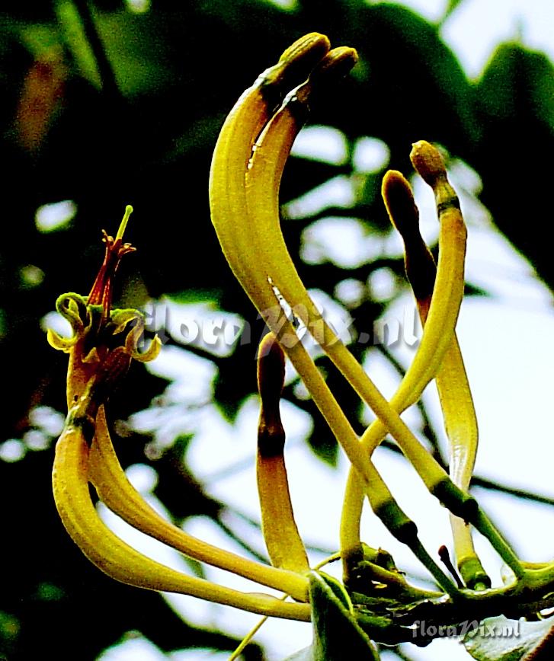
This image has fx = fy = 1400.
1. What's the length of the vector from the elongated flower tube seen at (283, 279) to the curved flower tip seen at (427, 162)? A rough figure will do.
0.02 metres
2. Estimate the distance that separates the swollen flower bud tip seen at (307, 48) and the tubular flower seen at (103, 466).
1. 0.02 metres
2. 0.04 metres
2
